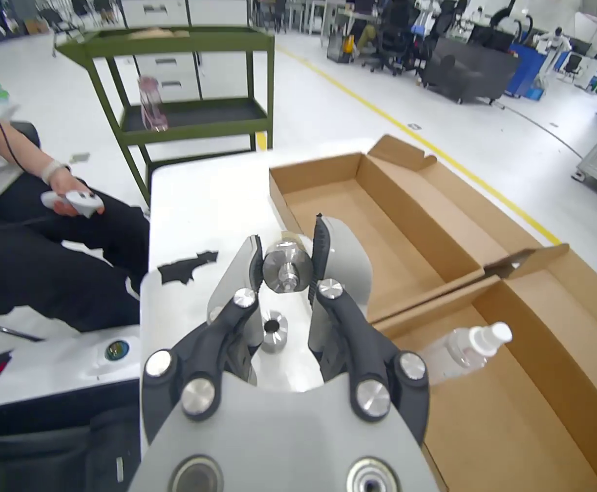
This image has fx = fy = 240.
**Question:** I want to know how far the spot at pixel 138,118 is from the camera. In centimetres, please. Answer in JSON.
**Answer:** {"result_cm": 100.0}

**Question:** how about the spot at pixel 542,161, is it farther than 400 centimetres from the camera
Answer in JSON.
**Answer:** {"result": false}

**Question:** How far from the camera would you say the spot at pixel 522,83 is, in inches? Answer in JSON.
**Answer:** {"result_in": 110.1}

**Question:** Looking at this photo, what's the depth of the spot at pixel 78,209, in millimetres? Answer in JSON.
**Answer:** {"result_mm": 481}

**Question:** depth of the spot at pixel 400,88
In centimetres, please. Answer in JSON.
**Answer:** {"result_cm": 289.4}

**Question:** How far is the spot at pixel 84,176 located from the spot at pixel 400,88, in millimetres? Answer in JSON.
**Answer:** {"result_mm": 3486}

